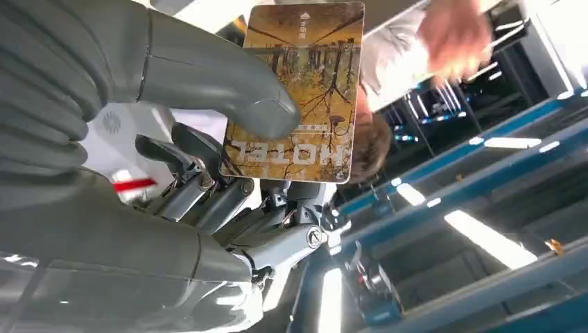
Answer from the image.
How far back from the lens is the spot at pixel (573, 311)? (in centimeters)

About 150.4 cm from the camera.

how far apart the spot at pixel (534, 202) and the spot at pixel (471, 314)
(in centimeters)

About 188.4 cm apart.

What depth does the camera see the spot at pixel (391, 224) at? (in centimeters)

I'd say 392.0 cm.

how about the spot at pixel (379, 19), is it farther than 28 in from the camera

no

